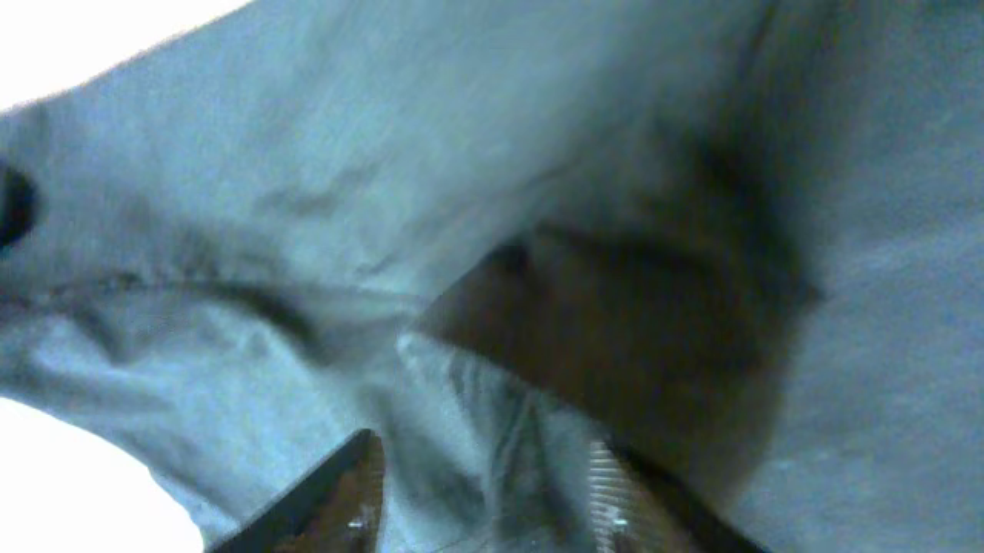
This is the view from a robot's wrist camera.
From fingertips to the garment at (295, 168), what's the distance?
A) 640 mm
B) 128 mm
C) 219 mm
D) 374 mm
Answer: B
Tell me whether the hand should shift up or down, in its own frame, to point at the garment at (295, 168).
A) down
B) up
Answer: B
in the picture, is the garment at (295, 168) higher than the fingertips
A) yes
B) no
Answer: A
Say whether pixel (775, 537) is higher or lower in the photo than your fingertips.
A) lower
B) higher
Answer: A
